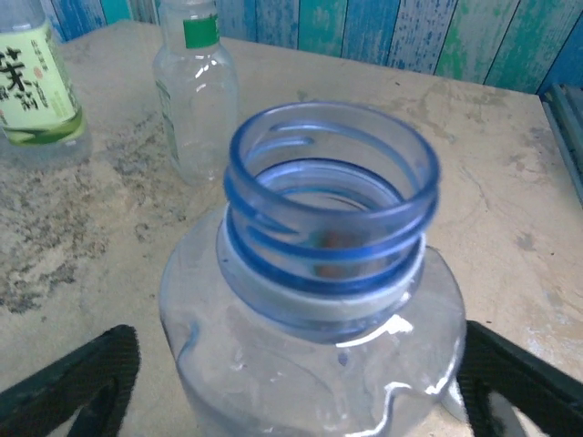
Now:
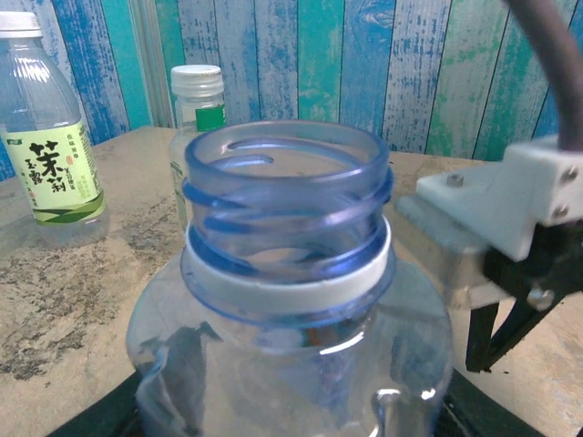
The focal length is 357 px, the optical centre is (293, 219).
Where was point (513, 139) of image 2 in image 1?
[532, 64]
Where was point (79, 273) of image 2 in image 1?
[64, 200]
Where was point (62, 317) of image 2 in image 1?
[50, 248]
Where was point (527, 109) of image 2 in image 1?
[556, 29]
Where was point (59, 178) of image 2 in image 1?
[29, 94]
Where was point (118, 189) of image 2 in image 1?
[99, 101]
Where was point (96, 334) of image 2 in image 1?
[87, 268]
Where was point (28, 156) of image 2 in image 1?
out of view
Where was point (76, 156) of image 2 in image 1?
[44, 67]
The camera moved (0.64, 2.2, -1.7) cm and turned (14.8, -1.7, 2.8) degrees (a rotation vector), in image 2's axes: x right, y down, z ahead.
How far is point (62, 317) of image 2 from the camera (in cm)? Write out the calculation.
In image 1: (50, 248)
Lens distortion: small
Without the rotation = (50, 248) rotated by (-14.8, 1.7, -2.8) degrees = (55, 356)
Parallax in y = 356 - 317 = 39 px
Pixels from centre = 356 - 219 = 137 px
Depth = (focal length × move down - pixels from centre × move ahead) / parallax = (357 × 2.2 - 137 × (-1.7)) / 39 = (785.4 - (-232.9)) / 39 = 1018.3 / 39 = 26.1 cm
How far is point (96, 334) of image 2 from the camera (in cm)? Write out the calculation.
In image 1: (87, 268)
Lens distortion: small
Without the rotation = (87, 268) rotated by (-14.8, 1.7, -2.8) degrees = (91, 377)
Parallax in y = 377 - 334 = 43 px
Pixels from centre = 377 - 219 = 158 px
Depth = (focal length × move down - pixels from centre × move ahead) / parallax = (357 × 2.2 - 158 × (-1.7)) / 43 = (785.4 - (-268.6)) / 43 = 1054 / 43 = 24.5 cm
